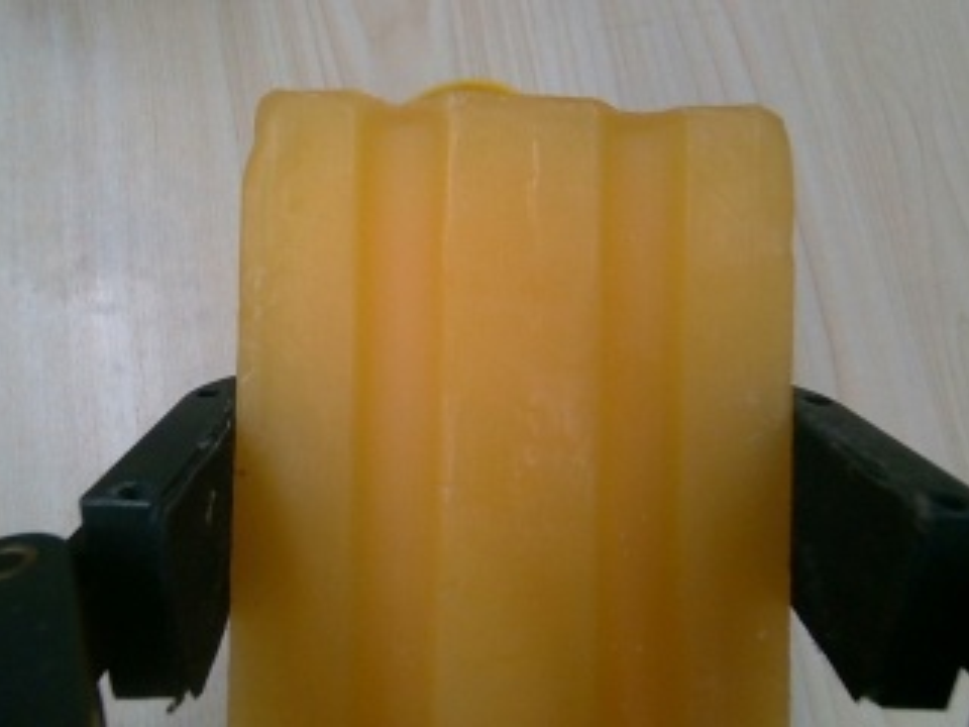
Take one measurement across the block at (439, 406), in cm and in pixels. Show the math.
Physical span ≈ 6.7 cm
Opposite edges: (237, 404), (788, 410)
Span in the image = √((788 - 237)² + (410 - 404)²) = 551 px
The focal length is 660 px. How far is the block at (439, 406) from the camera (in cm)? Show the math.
Depth = focal length × physical span / span in the image = 660 × 6.7 / 551 = 8.0 cm
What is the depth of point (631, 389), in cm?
7.9
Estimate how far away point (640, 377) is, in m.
0.079
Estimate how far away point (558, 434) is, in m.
0.078
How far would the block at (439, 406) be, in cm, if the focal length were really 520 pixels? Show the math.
Depth = focal length × physical span / span in the image = 520 × 6.7 / 551 = 6.3 cm
